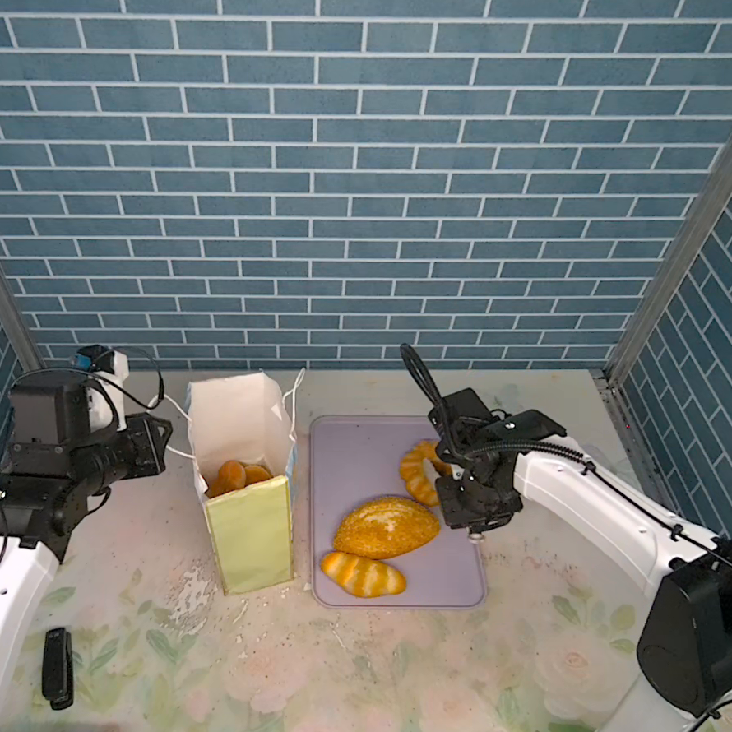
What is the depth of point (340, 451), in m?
1.106
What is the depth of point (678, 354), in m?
1.088
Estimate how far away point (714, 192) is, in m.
0.960
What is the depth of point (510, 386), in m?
1.237
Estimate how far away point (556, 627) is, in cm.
90.8
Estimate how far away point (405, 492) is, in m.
1.046
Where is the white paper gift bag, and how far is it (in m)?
(247, 417), 0.940 m
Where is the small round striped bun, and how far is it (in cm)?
(238, 474), 98.1 cm
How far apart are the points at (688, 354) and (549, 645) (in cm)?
57.0
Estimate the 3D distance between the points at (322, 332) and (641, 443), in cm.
67.0
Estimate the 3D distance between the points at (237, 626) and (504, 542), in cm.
45.1
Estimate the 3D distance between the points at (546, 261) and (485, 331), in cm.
17.7
